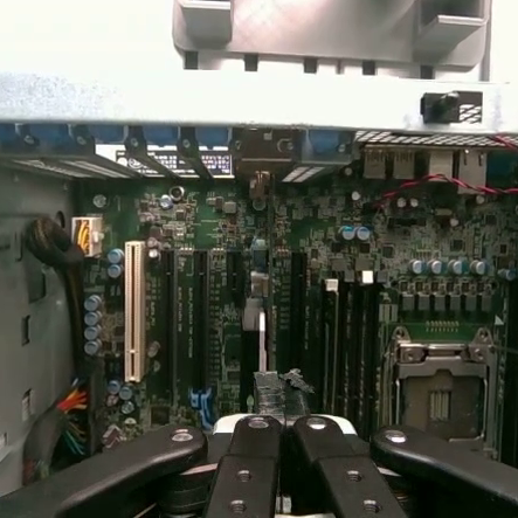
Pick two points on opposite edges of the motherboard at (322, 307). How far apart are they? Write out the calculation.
Actual span ≈ 27.3 cm
Endpoints: (85, 311), (509, 305)
Span in pixels = √((509 − 85)² + (311 − 305)²) = 424 px
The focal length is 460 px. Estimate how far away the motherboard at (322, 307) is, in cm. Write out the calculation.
Distance from the camera = focal length × actual span / span in pixels = 460 × 27.3 / 424 = 29.6 cm
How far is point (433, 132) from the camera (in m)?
0.146
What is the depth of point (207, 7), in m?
0.262
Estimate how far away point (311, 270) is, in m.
0.294
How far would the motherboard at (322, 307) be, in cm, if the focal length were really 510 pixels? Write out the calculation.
Distance from the camera = focal length × actual span / span in pixels = 510 × 27.3 / 424 = 32.8 cm
